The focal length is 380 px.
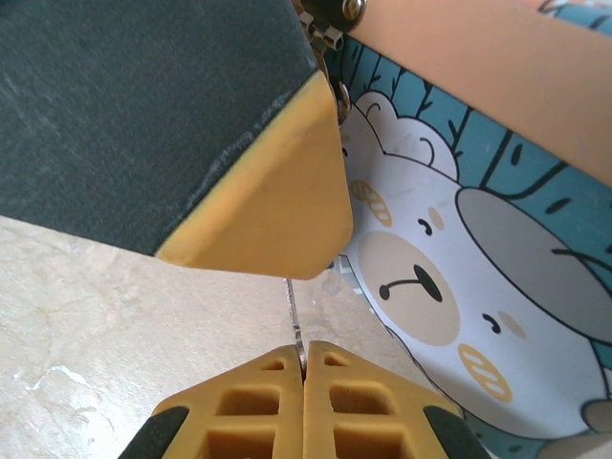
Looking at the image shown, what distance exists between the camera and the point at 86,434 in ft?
0.553

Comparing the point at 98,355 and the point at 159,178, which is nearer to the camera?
the point at 159,178

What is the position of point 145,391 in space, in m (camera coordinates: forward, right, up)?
(0.174, -0.073, -0.076)

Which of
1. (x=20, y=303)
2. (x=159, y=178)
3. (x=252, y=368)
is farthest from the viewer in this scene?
(x=20, y=303)

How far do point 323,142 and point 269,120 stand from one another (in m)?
0.012

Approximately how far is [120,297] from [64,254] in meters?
0.046

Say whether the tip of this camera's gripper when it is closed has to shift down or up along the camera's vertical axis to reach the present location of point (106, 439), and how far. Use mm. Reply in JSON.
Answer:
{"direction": "down", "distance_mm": 61}

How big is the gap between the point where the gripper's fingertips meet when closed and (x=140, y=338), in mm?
123

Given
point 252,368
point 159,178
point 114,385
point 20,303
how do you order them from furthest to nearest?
point 20,303, point 114,385, point 252,368, point 159,178

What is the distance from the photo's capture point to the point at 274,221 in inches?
2.78

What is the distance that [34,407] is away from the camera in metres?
0.176

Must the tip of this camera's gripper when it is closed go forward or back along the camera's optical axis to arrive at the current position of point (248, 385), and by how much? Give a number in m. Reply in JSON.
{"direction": "back", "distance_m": 0.021}

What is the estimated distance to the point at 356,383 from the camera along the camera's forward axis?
0.072 m

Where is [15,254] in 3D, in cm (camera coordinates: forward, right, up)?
(21.1, -16.2, -1.6)

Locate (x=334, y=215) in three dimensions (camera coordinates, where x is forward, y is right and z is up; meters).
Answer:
(0.084, 0.007, 0.003)

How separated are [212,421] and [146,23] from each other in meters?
0.060

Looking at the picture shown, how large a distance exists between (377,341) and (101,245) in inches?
6.14

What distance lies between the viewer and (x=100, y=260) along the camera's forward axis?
8.02 inches

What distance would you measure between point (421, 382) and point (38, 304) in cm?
19.6

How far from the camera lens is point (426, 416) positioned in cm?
6.2

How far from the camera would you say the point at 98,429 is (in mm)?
169

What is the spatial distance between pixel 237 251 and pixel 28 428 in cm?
17.8

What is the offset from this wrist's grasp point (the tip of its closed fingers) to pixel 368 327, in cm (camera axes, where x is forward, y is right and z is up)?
(8.1, 2.9, -1.3)

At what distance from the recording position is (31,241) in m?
0.213

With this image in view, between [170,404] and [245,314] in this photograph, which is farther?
[245,314]

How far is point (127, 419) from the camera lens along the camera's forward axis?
0.170 m
